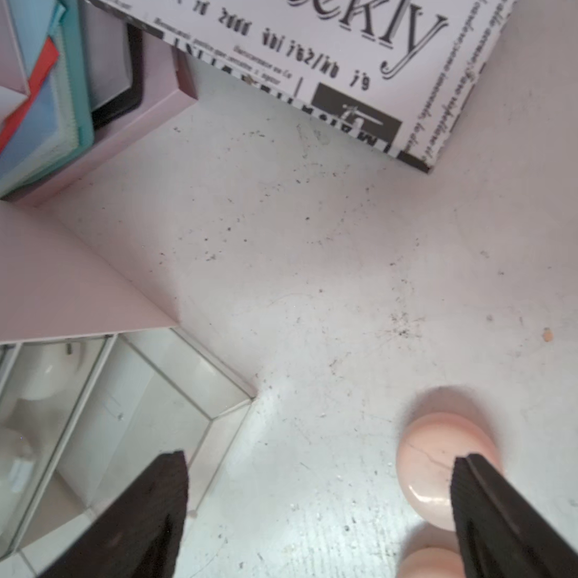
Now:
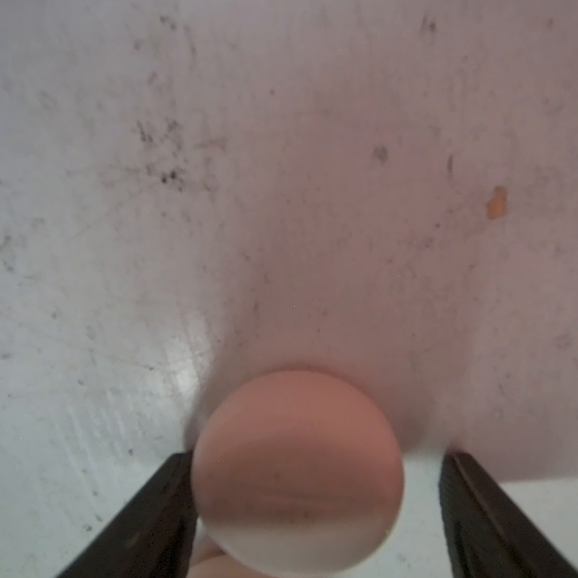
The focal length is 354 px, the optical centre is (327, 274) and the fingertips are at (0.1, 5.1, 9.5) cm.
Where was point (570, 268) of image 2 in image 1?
out of view
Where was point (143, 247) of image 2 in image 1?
[390, 362]
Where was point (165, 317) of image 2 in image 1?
[398, 394]
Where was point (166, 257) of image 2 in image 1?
[399, 365]
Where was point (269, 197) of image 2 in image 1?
[443, 338]
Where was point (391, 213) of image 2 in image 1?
[498, 342]
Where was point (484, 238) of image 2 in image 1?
[545, 350]
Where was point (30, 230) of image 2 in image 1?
[344, 357]
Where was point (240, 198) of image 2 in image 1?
[431, 339]
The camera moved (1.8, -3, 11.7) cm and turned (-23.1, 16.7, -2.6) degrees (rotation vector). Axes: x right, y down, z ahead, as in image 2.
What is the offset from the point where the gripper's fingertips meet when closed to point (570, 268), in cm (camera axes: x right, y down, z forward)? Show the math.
In image 1: out of view, so can't triangulate
Depth by eye ≈ 7.7 cm
Right of the camera = (x - centre x) * depth / focal length = (570 - 327) * 7.7 / 354 = 5.3 cm
Down from the camera = (y - centre y) * depth / focal length = (268 - 274) * 7.7 / 354 = -0.1 cm
From the fingertips = (right, down, depth) - fingertips = (5.3, -0.1, 7.7) - (0.1, 5.1, 9.5) = (5.2, -5.2, -1.8) cm
Would the fingertips close on that exact spot? no
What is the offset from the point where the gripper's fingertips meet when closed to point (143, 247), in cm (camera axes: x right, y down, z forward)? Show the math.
In image 1: (390, 362)
Lens distortion: small
Without the rotation = (390, 362) rotated by (23.1, -16.7, 2.6) degrees = (284, 216)
Shift in x = 284 - 143 = 141 px
Pixels from centre = 284 - 327 = -43 px
Depth = (focal length * move right - pixels from centre * move ahead) / shift = (354 * 1.8 - (-43) * 11.7) / 141 = (637.2 - (-503.1)) / 141 = 1140.3 / 141 = 8.1 cm
Right of the camera = (x - centre x) * depth / focal length = (143 - 327) * 8.1 / 354 = -4.2 cm
Down from the camera = (y - centre y) * depth / focal length = (247 - 274) * 8.1 / 354 = -0.6 cm
From the fingertips = (right, down, depth) - fingertips = (-4.2, -0.6, 8.1) - (0.1, 5.1, 9.5) = (-4.3, -5.7, -1.4) cm
Would the fingertips close on that exact spot? no
